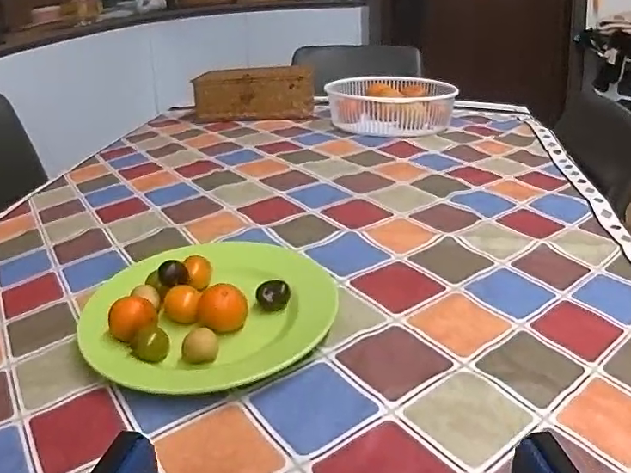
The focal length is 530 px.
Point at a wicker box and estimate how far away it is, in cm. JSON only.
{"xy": [229, 93], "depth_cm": 106.0}
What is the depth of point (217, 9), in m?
1.911
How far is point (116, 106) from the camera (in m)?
1.773
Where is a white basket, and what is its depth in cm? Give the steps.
Location: (358, 113)
Edge pixels: (329, 106), (452, 106)
Span in pixels = 452 − 329 = 123 px
Actual span ≈ 22.9 cm
Depth = focal length × actual span ÷ span in pixels = 530 × 22.9 ÷ 123 = 98.7 cm
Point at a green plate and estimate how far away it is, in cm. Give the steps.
Location: (272, 341)
Edge pixels: (77, 341), (336, 295)
Span in pixels = √((336 − 77)² + (341 − 295)²) = 263 px
Actual span ≈ 21.8 cm
Depth = focal length × actual span ÷ span in pixels = 530 × 21.8 ÷ 263 = 43.9 cm
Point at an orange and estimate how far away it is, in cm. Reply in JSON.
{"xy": [223, 306], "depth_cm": 41.2}
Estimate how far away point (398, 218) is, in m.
0.623
